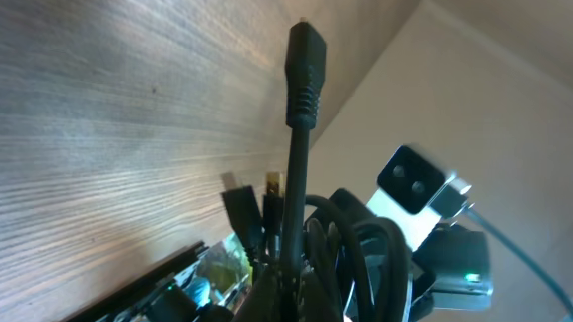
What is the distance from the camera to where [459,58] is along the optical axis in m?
0.83

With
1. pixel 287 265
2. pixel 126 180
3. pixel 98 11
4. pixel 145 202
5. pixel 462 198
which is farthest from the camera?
pixel 145 202

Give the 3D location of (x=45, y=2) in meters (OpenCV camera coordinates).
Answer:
(-0.099, -0.065, 0.135)

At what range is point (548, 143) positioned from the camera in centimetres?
78.5

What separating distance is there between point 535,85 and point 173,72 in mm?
892

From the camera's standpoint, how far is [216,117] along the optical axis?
0.33 metres

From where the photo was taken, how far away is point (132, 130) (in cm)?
23.6

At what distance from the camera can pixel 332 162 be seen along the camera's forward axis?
3.063ft

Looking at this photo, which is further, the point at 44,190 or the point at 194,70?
the point at 194,70

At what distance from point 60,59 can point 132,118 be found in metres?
0.07

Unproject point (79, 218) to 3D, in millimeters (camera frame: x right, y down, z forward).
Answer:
(-162, 45, 254)

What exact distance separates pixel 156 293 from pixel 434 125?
75.1cm

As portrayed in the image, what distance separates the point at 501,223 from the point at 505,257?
3.59 inches

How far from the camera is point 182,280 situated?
547 mm

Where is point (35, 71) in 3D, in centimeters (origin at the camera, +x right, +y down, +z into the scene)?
(-11.6, -4.1, 15.1)

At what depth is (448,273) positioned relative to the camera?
0.28 metres

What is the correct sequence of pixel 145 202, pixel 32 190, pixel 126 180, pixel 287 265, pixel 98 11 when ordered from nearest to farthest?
pixel 287 265 < pixel 98 11 < pixel 32 190 < pixel 126 180 < pixel 145 202

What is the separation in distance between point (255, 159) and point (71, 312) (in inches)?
12.57

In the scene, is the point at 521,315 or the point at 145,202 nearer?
the point at 145,202

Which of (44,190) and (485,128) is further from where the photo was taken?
(485,128)

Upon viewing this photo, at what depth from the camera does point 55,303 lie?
31.2 cm

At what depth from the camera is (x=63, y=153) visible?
19.6 centimetres

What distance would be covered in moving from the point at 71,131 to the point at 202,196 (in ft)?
0.90
